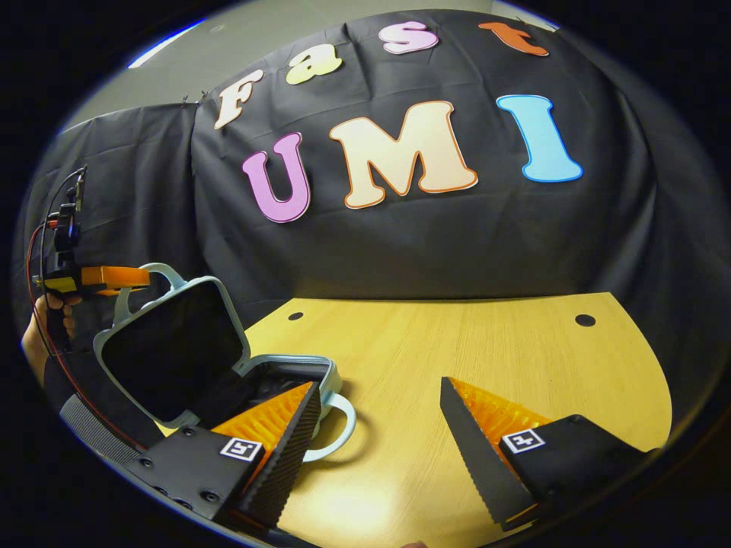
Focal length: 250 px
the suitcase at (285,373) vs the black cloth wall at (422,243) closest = The suitcase.
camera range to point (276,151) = 65.0 cm.
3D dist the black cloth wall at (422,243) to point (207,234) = 87.9 cm.
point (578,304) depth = 46.5 cm.
